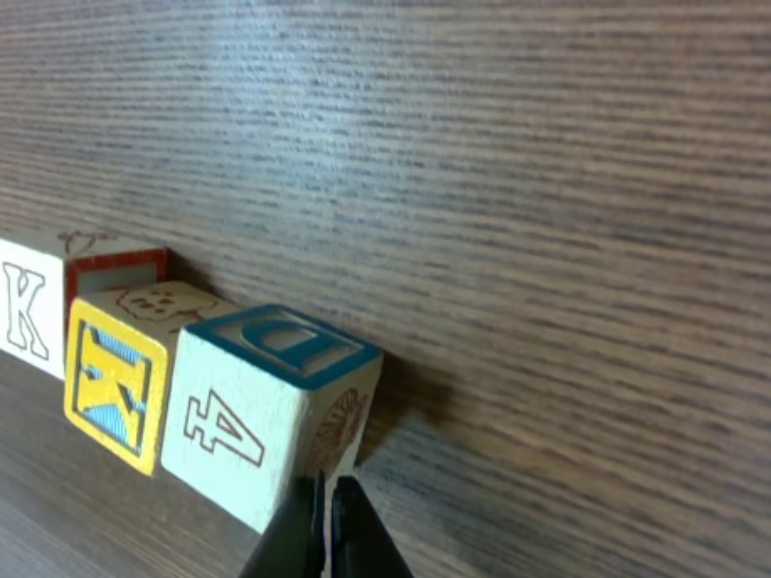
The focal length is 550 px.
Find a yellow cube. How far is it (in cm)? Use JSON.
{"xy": [127, 321], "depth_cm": 10.9}
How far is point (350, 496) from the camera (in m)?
0.082
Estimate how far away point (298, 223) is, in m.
0.117
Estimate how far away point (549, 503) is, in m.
0.099
